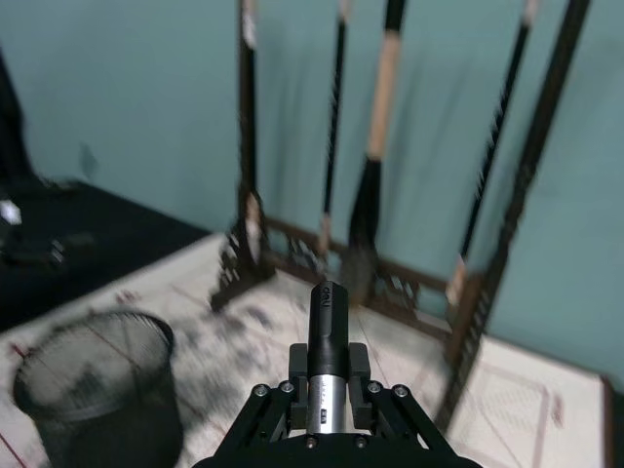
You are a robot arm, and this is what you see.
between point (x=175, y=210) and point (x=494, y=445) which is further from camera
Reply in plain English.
I'd go with point (x=175, y=210).
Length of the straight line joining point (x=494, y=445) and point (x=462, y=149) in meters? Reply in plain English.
It comes to 0.277m.
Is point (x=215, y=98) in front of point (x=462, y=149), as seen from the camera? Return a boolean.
false
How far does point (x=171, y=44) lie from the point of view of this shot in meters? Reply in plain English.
Somewhere near 0.518m.
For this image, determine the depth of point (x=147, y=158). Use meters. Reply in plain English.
Estimated at 0.651m.
